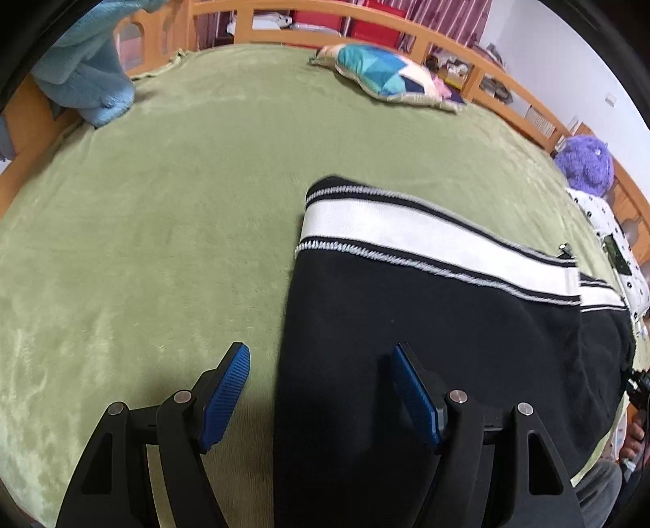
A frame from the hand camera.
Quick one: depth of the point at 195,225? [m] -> roughly 0.171 m
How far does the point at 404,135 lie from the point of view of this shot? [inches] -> roughly 13.0 in
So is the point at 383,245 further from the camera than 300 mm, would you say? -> nope
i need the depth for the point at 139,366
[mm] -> roughly 112 mm
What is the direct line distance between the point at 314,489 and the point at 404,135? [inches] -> roughly 17.0 in
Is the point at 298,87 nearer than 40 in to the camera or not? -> yep
